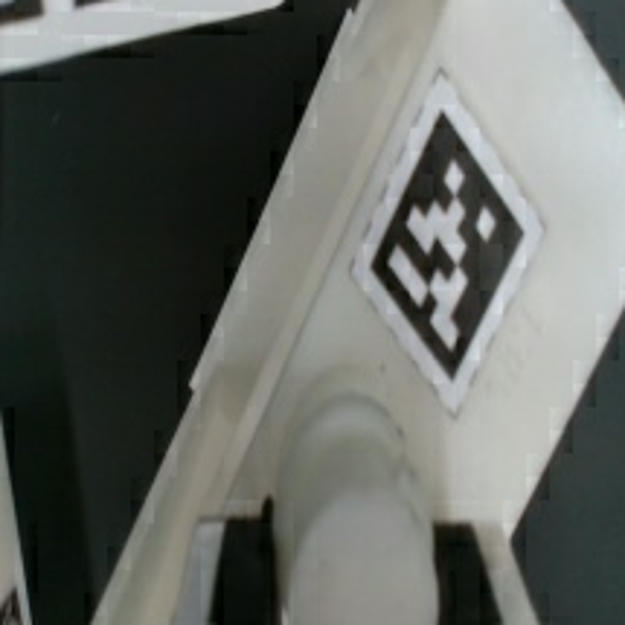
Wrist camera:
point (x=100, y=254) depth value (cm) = 23
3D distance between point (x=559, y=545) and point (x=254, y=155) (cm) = 19
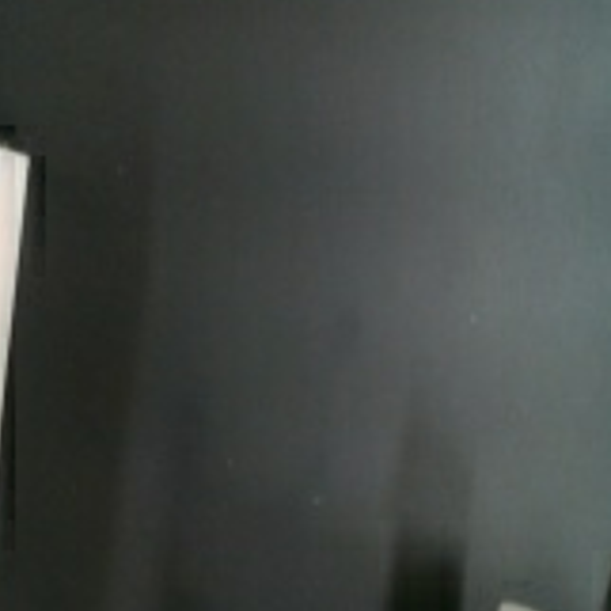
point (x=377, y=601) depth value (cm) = 19
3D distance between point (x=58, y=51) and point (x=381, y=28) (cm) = 9
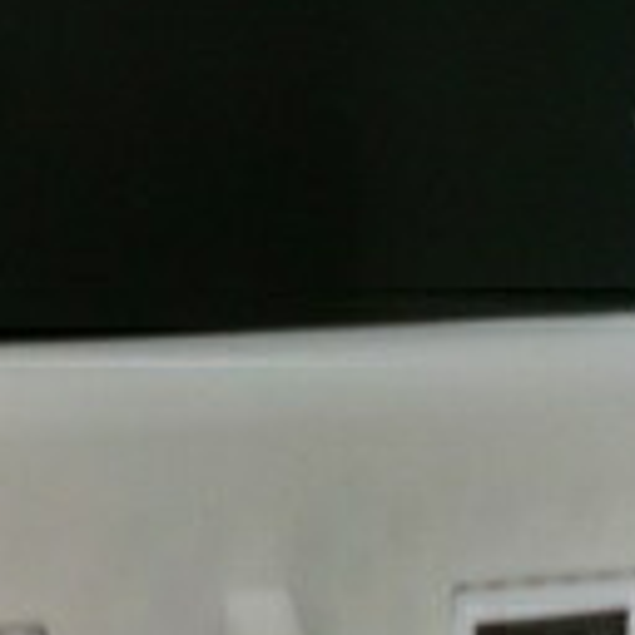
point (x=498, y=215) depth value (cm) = 18
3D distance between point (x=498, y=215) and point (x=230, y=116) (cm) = 6
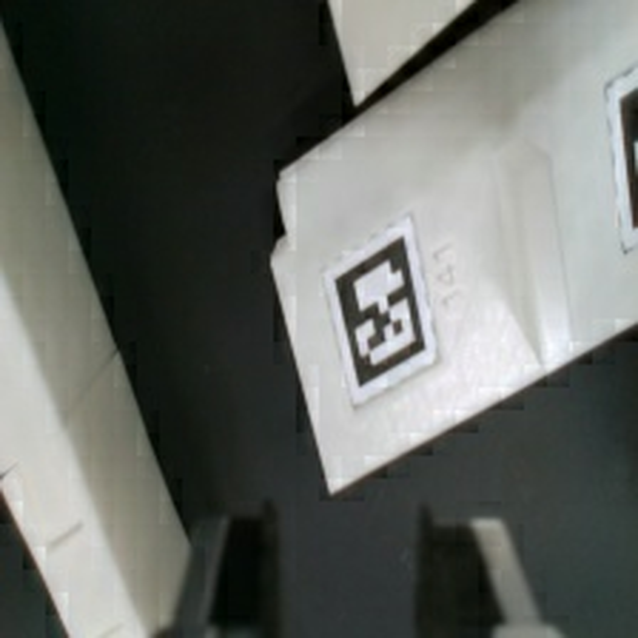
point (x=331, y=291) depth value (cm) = 12
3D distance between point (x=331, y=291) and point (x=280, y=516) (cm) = 5
